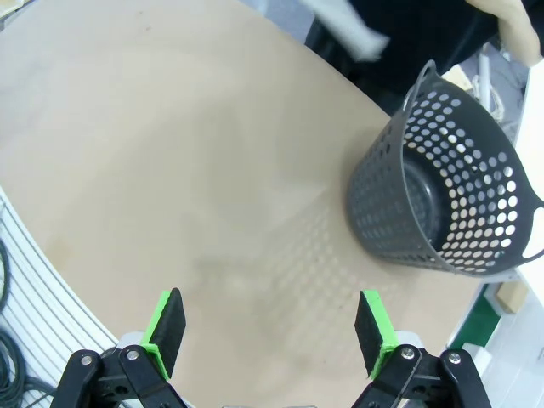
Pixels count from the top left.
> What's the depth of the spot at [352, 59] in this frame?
0.548m
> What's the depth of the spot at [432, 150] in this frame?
0.462m
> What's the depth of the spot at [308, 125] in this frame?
0.505m
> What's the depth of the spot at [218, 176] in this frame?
0.460m
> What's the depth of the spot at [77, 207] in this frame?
0.410m
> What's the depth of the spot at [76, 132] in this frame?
0.432m
